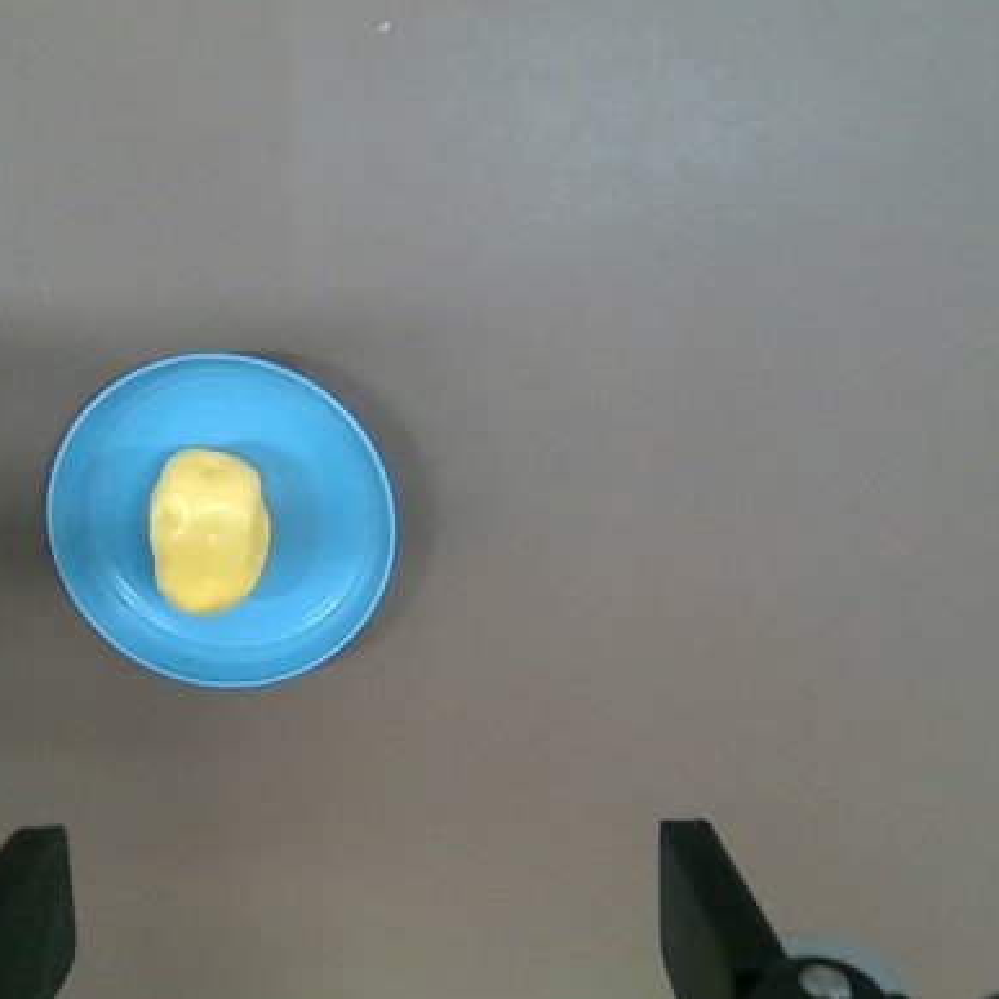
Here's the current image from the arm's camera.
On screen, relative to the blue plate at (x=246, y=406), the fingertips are lower.
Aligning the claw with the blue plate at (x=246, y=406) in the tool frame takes 9.0 cm left and 5.2 cm up.
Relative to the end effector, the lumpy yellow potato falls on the left.
